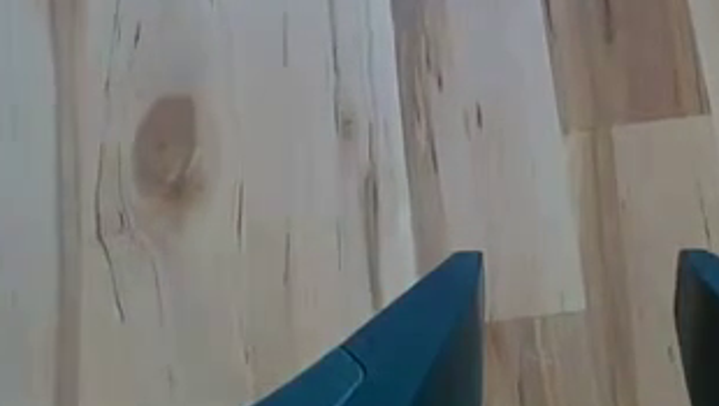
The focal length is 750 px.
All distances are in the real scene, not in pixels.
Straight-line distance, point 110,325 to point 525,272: 10.5 cm.
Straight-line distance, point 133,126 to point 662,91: 14.4 cm.
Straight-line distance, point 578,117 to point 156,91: 11.5 cm.
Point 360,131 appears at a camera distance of 21.0 cm.
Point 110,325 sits 20.8 cm from the camera.
